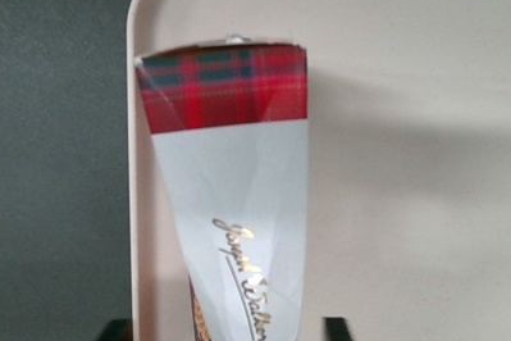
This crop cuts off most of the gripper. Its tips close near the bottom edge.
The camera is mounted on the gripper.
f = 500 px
Up or down in image to aim the fingers at the cream-white tray seen at x=461, y=182 = up
up/down move to align with the red cookie box seen at x=231, y=233 (tool frame) = up 46 millimetres
tool tip to the cream-white tray seen at x=461, y=182 along axis = 77 millimetres
left or right from the fingertips to the cream-white tray seen at x=461, y=182 = right
